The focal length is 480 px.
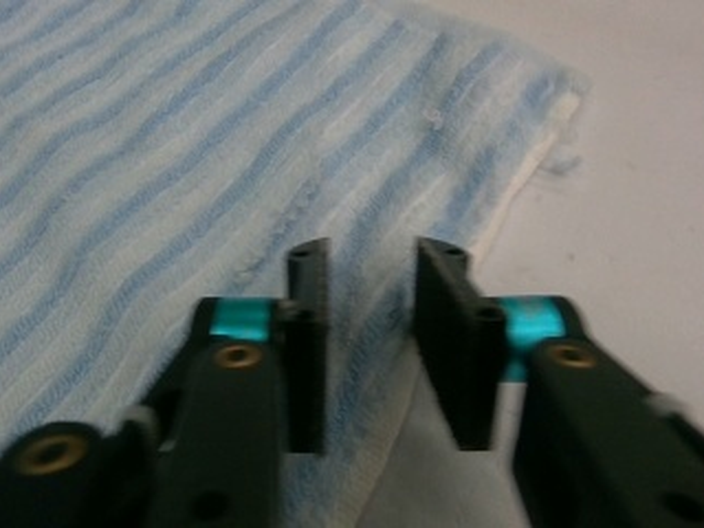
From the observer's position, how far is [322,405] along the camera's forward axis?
79 mm

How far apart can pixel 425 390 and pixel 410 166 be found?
0.213 feet

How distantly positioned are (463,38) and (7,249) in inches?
6.24

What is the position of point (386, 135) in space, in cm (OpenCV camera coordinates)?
(1.0, -3.9, 14.5)

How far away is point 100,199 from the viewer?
0.131 m

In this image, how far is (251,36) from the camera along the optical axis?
0.171 meters

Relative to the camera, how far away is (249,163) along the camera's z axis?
0.138 metres

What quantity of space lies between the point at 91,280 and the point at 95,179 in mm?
35

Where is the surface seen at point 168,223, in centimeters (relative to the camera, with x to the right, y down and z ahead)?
(-5.0, -1.1, 12.7)

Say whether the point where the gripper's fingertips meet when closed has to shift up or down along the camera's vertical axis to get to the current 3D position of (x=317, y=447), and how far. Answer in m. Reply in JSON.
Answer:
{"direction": "down", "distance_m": 0.027}

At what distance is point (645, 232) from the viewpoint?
0.127 m

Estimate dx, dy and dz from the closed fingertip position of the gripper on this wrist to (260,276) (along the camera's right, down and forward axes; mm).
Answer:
(-24, -3, 4)

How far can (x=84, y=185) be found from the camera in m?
0.133

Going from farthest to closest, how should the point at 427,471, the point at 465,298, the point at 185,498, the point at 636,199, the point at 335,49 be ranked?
the point at 335,49
the point at 636,199
the point at 427,471
the point at 465,298
the point at 185,498

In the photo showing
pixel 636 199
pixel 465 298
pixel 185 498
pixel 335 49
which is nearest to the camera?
pixel 185 498

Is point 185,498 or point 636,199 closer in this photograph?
point 185,498

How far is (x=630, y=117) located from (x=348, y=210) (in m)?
0.092

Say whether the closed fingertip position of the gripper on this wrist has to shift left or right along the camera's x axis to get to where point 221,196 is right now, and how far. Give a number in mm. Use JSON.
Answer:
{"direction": "left", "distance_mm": 38}

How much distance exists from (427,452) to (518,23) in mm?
153

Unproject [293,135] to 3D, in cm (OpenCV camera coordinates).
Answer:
(-1.8, -3.9, 14.4)

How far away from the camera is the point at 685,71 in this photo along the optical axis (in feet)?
0.527

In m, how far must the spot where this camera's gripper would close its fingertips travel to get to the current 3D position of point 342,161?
0.045

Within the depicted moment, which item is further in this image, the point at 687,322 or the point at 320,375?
the point at 687,322

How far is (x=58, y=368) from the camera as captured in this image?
10.5cm

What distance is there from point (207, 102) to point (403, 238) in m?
0.080

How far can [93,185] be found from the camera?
0.133 meters
